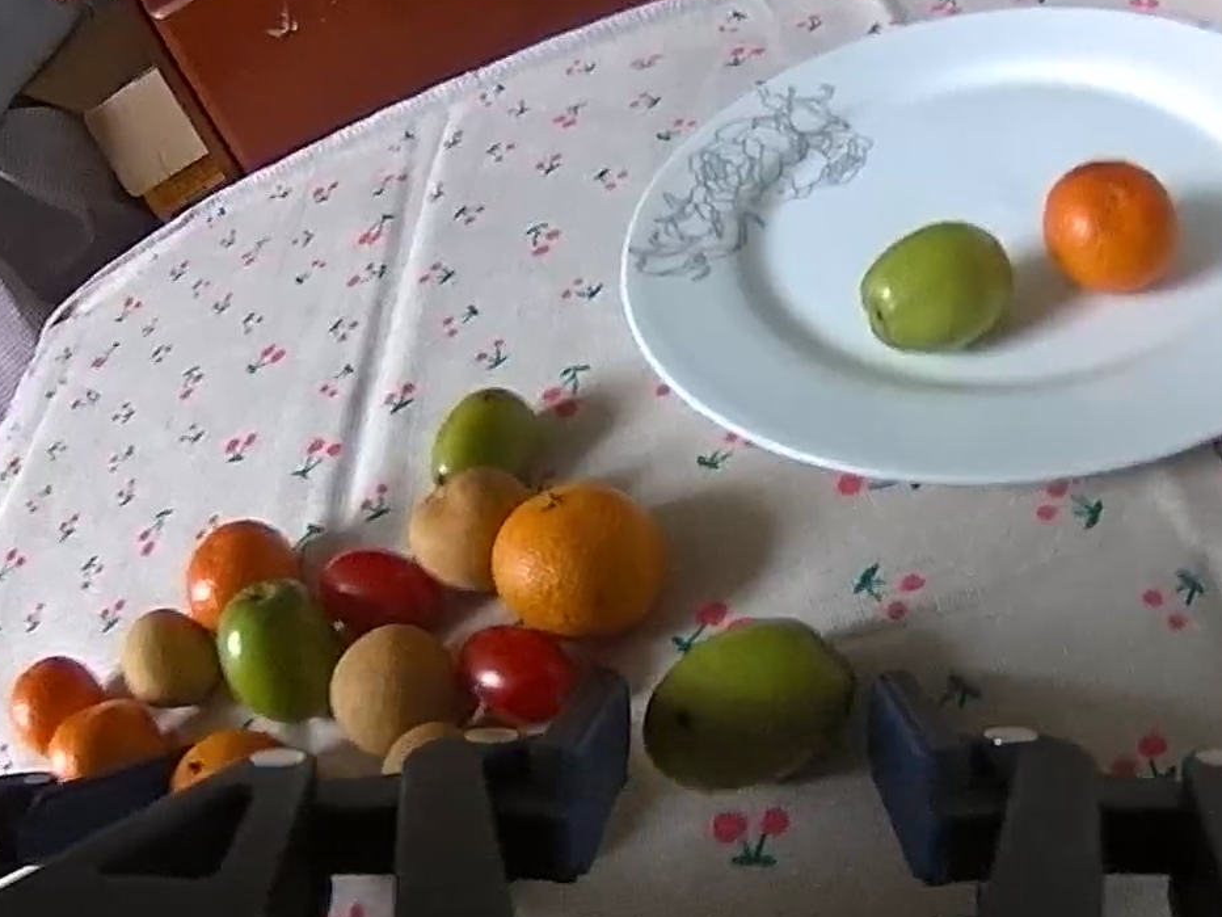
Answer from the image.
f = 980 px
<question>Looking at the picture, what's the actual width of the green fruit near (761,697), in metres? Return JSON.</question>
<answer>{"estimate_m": 0.033}</answer>
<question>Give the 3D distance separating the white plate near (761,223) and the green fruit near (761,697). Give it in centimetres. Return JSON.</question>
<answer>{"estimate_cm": 16.6}</answer>
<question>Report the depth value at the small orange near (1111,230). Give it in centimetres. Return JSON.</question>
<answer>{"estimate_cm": 19.9}</answer>
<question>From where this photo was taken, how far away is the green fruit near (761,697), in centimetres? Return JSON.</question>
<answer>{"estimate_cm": 13.7}</answer>
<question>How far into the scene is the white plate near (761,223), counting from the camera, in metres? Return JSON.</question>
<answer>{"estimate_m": 0.269}</answer>
